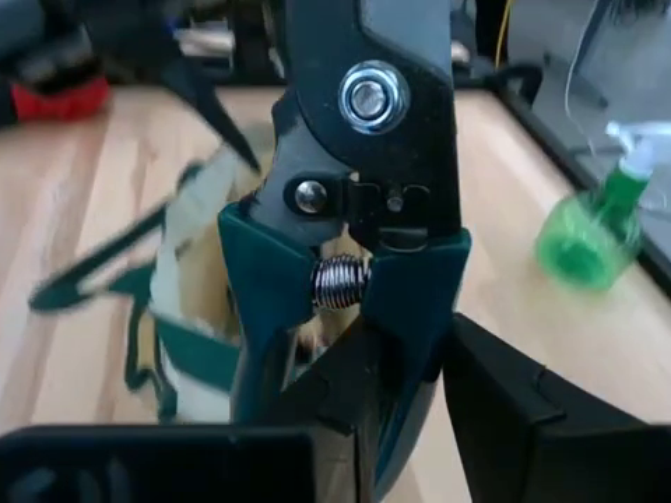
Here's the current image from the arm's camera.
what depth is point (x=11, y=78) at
18.4 centimetres
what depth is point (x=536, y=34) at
328.7 centimetres
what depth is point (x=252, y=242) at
9.7 centimetres
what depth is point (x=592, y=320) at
39.2 centimetres
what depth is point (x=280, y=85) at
63.2 centimetres
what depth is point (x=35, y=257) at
38.8 centimetres
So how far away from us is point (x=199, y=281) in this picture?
19.5 centimetres
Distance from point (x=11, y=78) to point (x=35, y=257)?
24.7 centimetres
